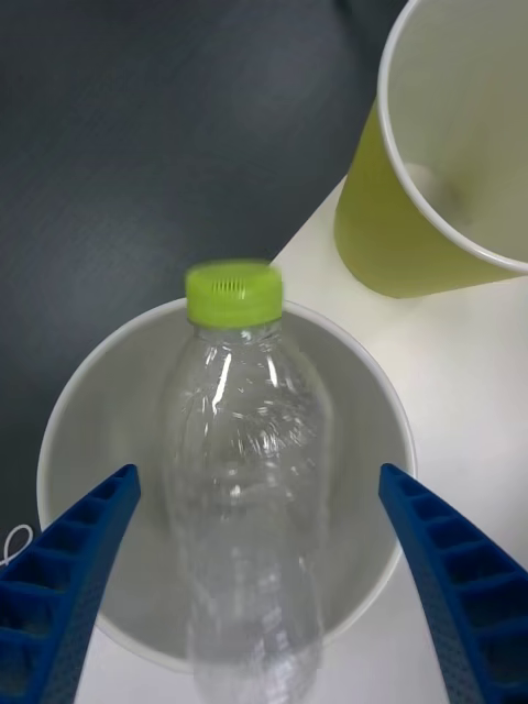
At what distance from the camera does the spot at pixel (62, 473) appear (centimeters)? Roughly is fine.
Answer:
Close to 24 cm.
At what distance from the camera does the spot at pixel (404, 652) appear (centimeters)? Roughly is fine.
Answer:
Close to 46 cm.
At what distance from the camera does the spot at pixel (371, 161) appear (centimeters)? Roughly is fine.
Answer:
Close to 30 cm.
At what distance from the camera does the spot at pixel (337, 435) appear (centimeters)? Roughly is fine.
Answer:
Close to 33 cm.
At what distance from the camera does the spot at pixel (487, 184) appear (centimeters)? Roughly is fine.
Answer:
Close to 42 cm.
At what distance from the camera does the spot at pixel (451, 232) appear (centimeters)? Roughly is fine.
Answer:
Close to 25 cm.
